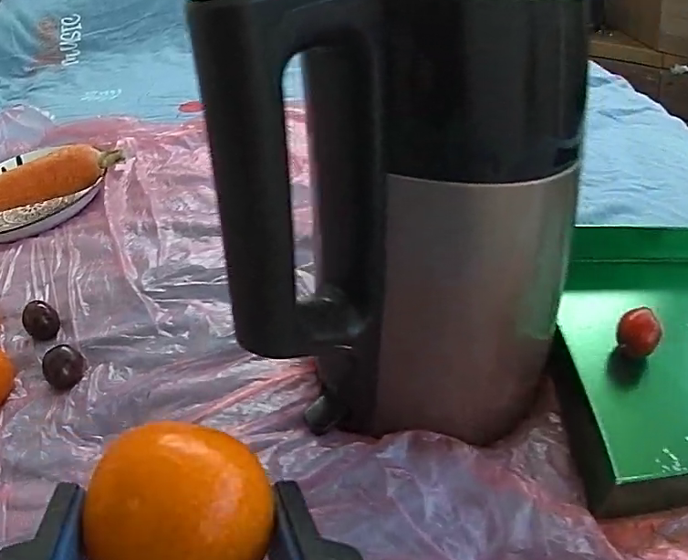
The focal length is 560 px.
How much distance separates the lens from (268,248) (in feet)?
0.633

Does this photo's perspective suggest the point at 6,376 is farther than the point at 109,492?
Yes

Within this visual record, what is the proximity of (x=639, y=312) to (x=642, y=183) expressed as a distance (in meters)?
0.264

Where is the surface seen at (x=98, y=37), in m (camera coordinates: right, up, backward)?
(-0.487, 0.540, -1.050)

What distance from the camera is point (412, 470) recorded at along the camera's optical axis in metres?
0.259

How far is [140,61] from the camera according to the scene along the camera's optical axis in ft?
3.131

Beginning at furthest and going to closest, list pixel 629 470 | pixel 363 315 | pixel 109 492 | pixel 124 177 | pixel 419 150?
pixel 124 177 → pixel 629 470 → pixel 363 315 → pixel 419 150 → pixel 109 492

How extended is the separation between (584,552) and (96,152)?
1.785 feet

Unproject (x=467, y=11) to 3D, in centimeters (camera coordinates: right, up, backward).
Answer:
(4.6, 8.8, -16.9)

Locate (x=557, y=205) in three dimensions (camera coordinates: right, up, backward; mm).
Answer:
(92, 33, -225)

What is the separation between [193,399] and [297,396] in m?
0.060

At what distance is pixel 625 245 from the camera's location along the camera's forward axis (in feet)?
1.352

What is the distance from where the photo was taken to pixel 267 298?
20.5cm

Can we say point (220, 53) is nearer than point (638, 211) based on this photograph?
Yes

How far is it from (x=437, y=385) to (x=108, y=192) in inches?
14.84

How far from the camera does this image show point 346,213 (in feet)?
0.756

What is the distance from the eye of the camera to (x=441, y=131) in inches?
7.76

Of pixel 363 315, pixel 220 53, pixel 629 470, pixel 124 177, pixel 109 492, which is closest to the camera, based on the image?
pixel 109 492

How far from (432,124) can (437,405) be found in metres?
0.141

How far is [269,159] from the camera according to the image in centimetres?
17.4

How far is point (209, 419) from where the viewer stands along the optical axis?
296 mm

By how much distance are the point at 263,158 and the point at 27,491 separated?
223 mm

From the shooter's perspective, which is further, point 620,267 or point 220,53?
point 620,267
